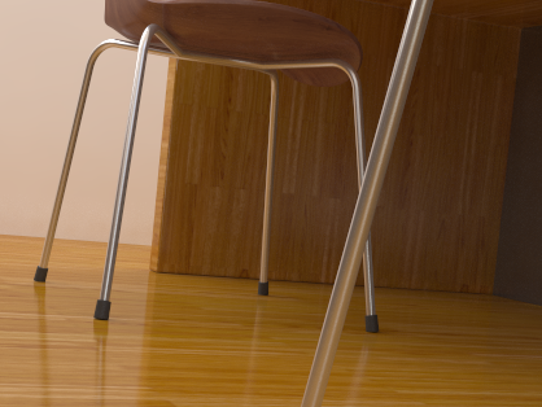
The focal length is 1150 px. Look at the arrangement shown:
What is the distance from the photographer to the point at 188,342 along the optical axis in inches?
49.0

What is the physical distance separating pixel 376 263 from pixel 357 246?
160 centimetres

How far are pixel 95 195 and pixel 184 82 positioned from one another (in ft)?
2.73

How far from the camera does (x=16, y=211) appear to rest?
9.22 ft

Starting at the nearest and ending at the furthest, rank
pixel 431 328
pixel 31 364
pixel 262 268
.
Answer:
1. pixel 31 364
2. pixel 431 328
3. pixel 262 268

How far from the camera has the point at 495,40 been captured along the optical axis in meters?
2.35

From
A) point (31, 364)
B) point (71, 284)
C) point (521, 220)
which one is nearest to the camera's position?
point (31, 364)

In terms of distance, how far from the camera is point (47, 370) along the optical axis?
3.27ft

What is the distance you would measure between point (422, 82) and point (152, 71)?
865 mm

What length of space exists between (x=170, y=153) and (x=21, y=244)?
1.86 feet

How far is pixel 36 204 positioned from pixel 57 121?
207mm

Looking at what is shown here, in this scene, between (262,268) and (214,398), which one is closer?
(214,398)

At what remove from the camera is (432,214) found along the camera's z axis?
7.61ft

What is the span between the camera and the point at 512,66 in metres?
2.37

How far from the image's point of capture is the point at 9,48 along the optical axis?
279 cm

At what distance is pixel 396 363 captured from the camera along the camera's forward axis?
4.04ft

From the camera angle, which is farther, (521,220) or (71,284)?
(521,220)

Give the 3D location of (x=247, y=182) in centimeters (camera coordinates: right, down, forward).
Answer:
(-4, -4, 217)

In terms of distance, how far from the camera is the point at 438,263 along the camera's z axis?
7.64ft

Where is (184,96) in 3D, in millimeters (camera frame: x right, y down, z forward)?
(-156, -194, 2122)

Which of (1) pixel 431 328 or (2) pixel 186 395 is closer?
(2) pixel 186 395

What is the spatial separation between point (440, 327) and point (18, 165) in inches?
57.7

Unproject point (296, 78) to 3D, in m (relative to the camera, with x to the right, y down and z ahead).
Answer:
(0.04, -0.19, 1.78)
